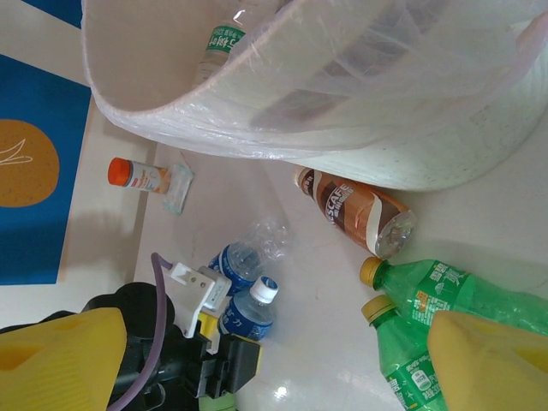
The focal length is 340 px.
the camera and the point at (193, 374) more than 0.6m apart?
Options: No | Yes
No
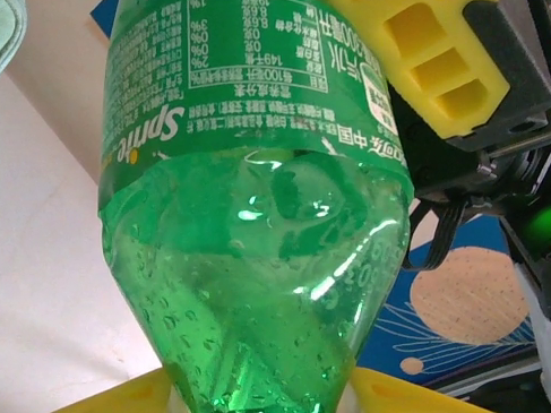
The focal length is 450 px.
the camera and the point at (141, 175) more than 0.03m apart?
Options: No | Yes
Yes
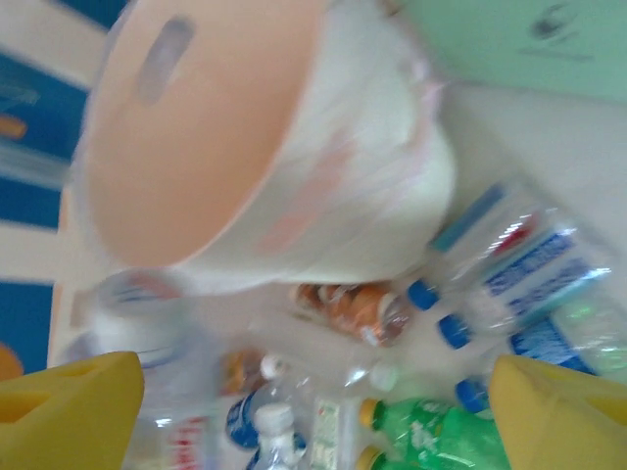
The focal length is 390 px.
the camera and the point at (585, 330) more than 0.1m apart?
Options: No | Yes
Yes
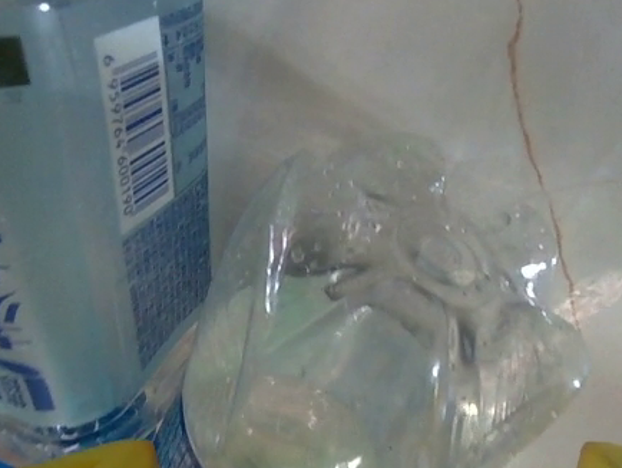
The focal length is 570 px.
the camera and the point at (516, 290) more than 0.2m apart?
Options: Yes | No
No
